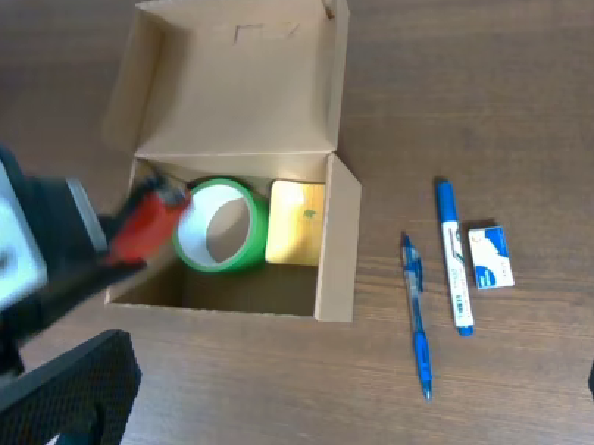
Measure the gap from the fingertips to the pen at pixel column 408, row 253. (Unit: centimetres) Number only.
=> 35.8
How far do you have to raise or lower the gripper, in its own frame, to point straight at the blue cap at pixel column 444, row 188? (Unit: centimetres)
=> 12.4 down
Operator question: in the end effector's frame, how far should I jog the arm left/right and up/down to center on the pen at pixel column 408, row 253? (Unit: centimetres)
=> 3.7 to the right, 17.8 down
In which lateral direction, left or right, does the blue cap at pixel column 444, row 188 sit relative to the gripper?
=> right
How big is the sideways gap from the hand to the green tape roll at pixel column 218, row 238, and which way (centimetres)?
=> 15.7 to the left
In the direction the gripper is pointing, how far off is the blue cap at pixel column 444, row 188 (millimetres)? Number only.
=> 336
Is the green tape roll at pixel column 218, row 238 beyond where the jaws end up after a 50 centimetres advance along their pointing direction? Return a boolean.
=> false
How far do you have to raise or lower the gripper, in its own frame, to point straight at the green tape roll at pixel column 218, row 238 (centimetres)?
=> 19.3 down
